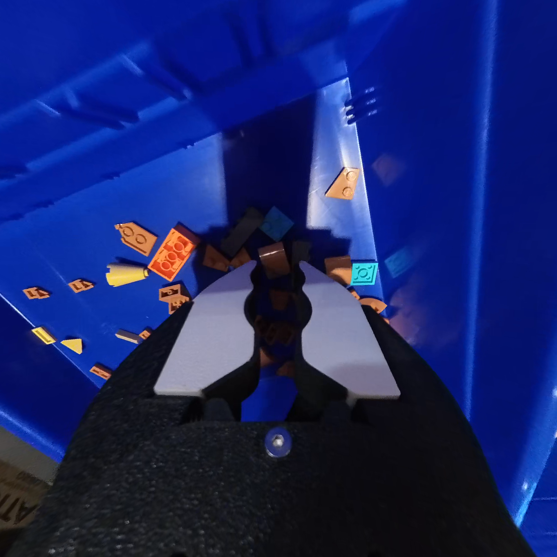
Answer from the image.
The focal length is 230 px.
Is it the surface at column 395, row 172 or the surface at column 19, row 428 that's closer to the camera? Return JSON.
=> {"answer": "surface at column 395, row 172"}
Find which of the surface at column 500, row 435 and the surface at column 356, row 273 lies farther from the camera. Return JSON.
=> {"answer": "surface at column 356, row 273"}
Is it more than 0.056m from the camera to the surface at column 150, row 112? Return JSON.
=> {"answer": true}
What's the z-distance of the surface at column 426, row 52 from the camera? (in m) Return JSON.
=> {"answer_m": 0.062}
